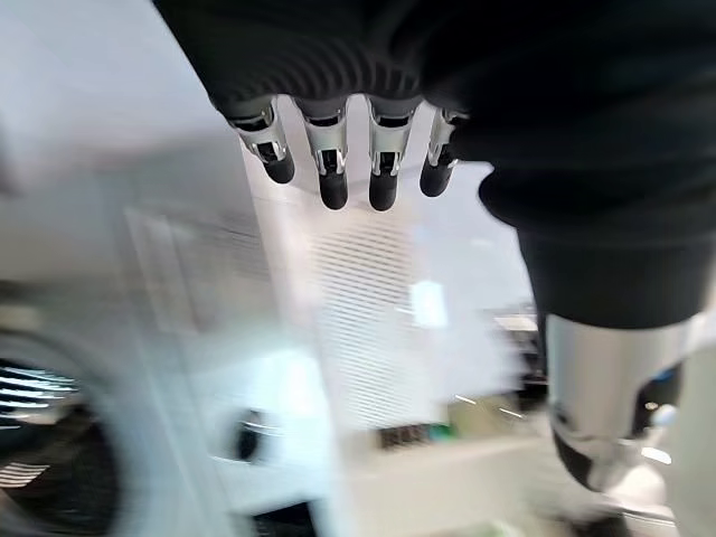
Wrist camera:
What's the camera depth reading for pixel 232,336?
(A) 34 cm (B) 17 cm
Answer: (A) 34 cm
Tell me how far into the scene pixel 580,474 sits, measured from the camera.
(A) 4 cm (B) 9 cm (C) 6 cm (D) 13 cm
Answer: (B) 9 cm
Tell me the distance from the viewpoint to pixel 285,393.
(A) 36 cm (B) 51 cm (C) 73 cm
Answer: (A) 36 cm
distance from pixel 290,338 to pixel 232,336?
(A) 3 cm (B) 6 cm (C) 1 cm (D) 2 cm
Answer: (B) 6 cm
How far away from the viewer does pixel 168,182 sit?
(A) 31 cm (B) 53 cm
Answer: (A) 31 cm
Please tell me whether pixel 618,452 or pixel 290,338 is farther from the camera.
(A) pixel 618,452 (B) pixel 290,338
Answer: (B) pixel 290,338
